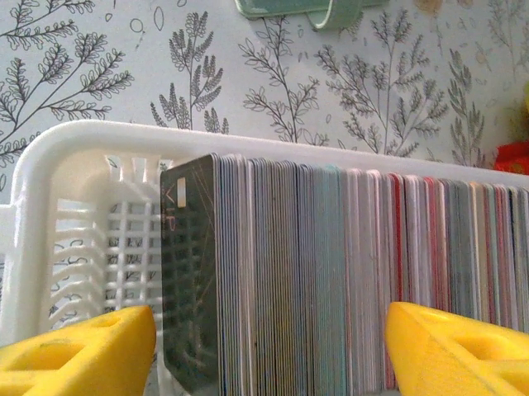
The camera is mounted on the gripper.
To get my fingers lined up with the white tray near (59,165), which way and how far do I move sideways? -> 6.6 cm to the left
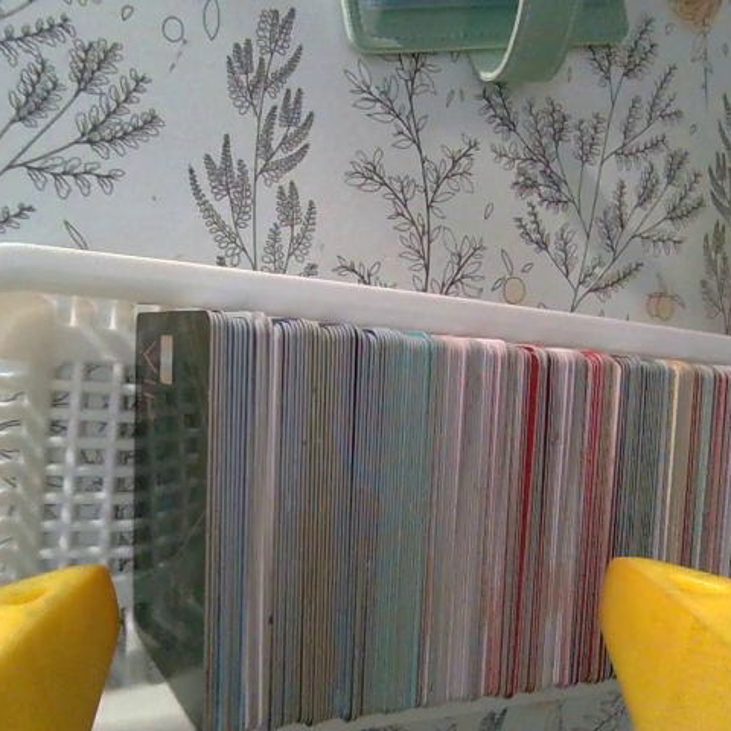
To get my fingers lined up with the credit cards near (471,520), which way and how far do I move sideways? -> 2.6 cm to the right
